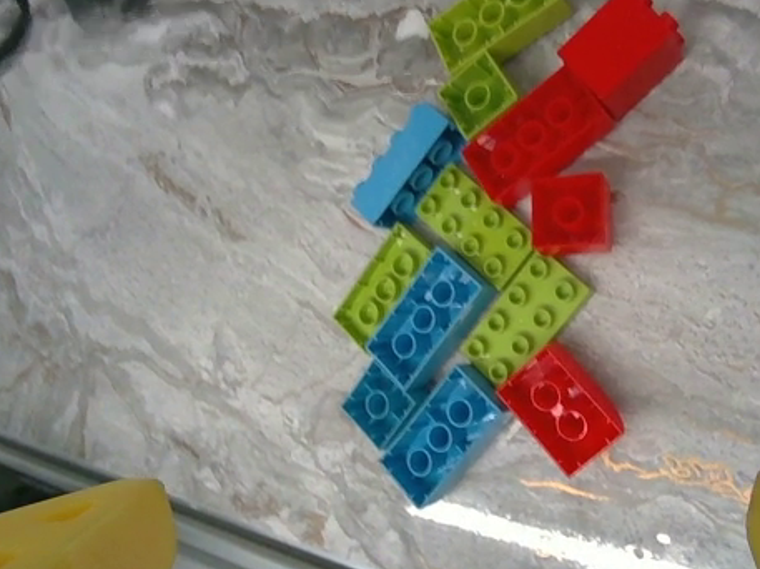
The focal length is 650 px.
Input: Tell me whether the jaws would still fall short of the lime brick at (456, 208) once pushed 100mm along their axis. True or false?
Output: True
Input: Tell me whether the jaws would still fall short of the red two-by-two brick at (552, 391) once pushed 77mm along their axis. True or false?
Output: True
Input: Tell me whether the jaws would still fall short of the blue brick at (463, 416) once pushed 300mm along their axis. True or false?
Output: False
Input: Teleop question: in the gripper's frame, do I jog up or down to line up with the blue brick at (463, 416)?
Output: Down
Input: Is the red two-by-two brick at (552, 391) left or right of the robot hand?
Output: right
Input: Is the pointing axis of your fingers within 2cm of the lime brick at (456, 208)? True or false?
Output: False
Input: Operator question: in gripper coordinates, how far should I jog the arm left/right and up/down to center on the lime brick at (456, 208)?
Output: 2mm to the right, then 43mm down
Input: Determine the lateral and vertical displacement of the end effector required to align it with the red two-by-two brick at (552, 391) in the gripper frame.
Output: 42mm to the right, then 97mm down
